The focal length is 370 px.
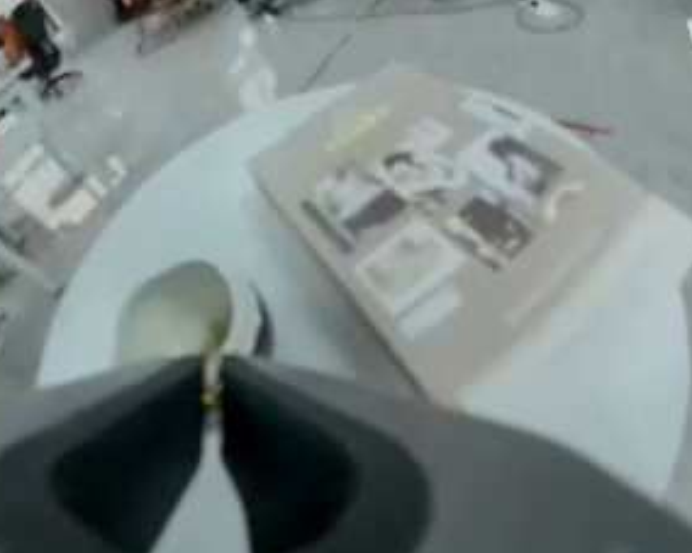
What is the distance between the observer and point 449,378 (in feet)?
0.602

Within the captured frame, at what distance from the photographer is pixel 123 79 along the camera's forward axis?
2448mm

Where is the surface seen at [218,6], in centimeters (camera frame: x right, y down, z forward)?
(-105.3, -252.7, 266.0)

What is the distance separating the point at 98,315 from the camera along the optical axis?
0.291 m

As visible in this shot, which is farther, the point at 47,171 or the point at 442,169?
the point at 47,171

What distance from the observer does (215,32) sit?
7.515ft

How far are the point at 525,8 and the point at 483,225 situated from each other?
6.021 feet

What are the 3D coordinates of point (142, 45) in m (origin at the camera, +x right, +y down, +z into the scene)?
(-1.956, -2.333, 2.779)

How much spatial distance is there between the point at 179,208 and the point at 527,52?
155.8 centimetres

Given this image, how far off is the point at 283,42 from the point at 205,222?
2.041 m

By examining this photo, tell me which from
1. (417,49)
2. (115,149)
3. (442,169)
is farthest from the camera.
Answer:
(115,149)

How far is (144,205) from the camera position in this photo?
35.1 cm

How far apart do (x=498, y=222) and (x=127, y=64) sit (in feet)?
12.236

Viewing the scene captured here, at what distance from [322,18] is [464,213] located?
2.242 meters

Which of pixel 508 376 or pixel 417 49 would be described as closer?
pixel 508 376

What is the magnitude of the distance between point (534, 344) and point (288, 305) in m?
0.154

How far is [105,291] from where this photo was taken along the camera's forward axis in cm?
30.4

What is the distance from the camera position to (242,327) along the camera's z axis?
7.90 inches

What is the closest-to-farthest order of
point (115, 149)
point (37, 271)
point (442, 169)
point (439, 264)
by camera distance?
1. point (439, 264)
2. point (442, 169)
3. point (37, 271)
4. point (115, 149)

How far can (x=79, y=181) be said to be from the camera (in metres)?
1.735

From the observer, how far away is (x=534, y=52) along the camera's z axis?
4.279 feet

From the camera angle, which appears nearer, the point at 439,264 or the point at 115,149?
the point at 439,264

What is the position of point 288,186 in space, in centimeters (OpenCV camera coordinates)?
(-4.0, -6.5, 26.0)
